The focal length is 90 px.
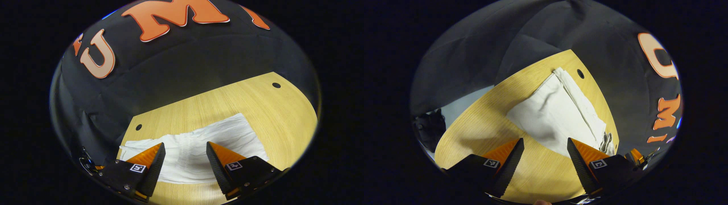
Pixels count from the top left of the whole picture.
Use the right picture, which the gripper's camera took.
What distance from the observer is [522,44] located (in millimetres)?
366

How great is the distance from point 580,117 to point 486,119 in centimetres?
30.3

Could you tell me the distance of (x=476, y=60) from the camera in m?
0.299

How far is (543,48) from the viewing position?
1.375 ft

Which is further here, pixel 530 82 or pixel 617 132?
pixel 617 132

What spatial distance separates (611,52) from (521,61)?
51.5 centimetres

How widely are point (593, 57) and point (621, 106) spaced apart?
16.35 inches

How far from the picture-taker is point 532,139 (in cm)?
20.0

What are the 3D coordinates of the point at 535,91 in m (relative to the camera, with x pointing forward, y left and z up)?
(0.240, 0.028, 0.041)

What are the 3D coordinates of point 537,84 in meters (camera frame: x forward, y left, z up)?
(0.256, 0.024, 0.066)

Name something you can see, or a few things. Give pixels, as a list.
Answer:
- trousers (557, 114)

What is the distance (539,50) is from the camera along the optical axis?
1.416 feet

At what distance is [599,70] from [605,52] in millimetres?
138

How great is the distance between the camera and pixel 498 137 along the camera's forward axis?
0.517ft

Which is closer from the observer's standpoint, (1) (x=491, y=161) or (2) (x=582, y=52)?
(1) (x=491, y=161)

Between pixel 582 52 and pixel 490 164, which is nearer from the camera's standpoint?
pixel 490 164

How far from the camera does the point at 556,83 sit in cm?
29.9

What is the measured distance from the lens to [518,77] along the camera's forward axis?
224mm
